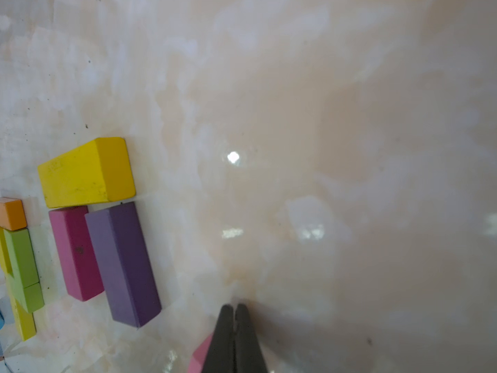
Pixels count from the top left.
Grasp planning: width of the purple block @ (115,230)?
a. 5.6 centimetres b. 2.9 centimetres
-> b.
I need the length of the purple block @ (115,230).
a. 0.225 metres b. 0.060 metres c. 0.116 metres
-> b.
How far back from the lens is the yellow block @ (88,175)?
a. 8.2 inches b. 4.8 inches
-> b.
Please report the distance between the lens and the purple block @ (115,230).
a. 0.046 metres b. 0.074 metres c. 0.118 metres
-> c.
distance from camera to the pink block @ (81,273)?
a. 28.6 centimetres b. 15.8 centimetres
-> b.
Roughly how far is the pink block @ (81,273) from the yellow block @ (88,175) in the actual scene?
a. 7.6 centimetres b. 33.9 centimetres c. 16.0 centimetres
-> a.
